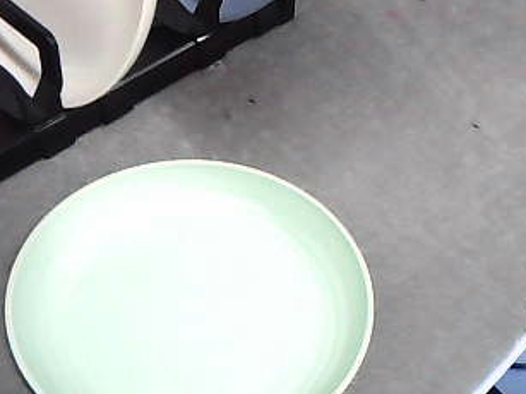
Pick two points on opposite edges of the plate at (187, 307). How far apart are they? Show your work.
Real span ≈ 19.8 cm
Edge pixels: (5, 310), (372, 310)
Span in pixels = 372 − 5 = 367 px
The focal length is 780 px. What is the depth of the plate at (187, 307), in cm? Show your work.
Distance from the camera = focal length × real span ÷ span in pixels = 780 × 19.8 ÷ 367 = 42.1 cm
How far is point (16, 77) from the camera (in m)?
0.508
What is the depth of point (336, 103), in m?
0.560
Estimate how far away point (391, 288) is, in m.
0.479
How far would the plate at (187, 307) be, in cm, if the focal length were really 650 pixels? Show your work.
Distance from the camera = focal length × real span ÷ span in pixels = 650 × 19.8 ÷ 367 = 35.1 cm
